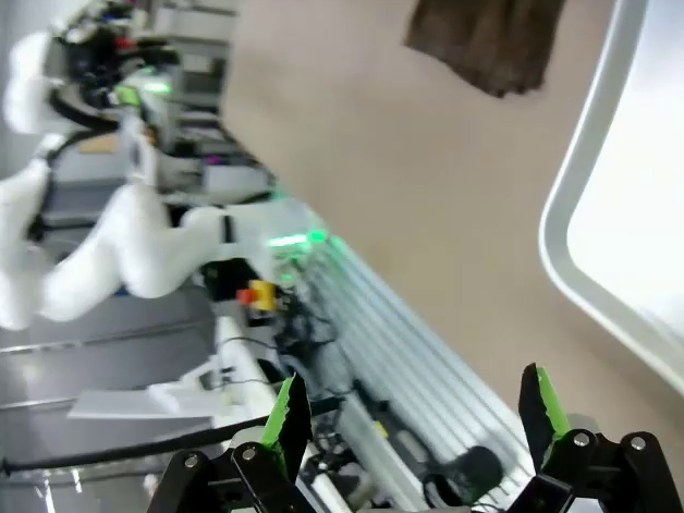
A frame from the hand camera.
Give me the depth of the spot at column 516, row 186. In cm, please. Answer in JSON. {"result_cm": 31.2}
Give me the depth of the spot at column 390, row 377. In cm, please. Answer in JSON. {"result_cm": 67.3}
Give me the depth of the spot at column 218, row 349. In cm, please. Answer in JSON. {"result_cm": 106.6}
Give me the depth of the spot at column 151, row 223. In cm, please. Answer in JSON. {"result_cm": 69.3}
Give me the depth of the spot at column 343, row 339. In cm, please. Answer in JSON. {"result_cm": 77.2}
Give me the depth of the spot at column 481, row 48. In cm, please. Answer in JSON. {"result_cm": 30.0}
